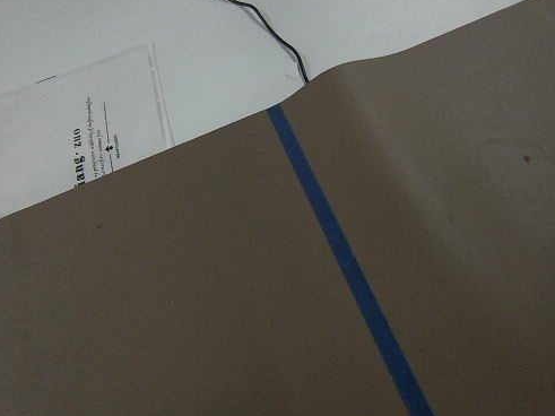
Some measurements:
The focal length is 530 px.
The estimated depth of the spot at pixel (393, 92) from the camera is 347 millimeters.
From where the picture was taken, the spot at pixel (448, 397) is about 246 millimeters away.
The Euclidean distance from the spot at pixel (80, 378) to the spot at pixel (230, 94) measures 316 millimeters.
